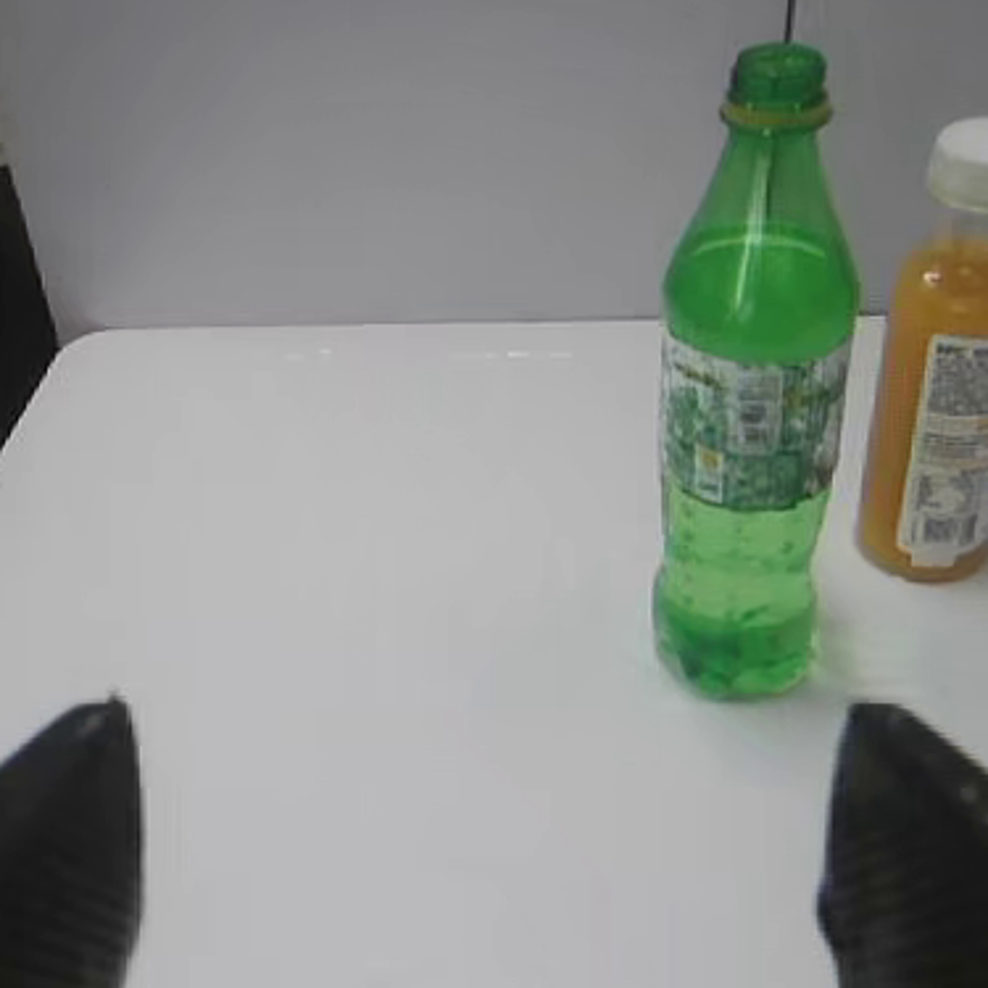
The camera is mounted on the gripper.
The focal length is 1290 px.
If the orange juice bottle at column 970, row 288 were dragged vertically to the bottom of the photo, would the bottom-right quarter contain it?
yes
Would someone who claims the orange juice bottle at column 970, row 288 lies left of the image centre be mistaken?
yes
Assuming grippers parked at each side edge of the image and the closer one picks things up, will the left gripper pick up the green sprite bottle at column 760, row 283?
no
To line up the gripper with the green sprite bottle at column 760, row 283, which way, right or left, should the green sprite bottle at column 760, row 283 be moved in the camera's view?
left
